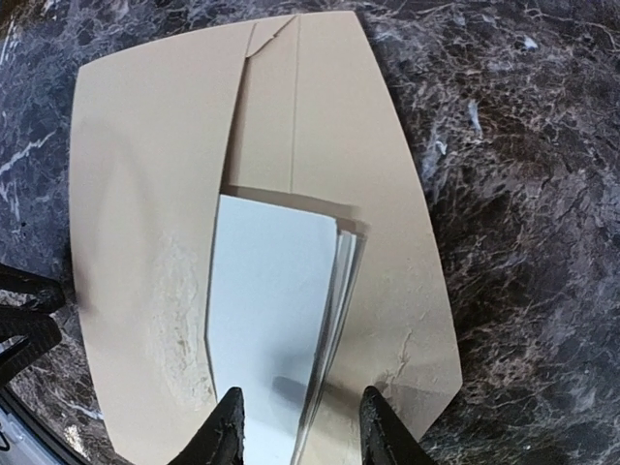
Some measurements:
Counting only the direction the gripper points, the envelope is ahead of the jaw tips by 0.04 m.
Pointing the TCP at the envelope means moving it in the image up.
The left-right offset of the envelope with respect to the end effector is 0.01 m to the left.
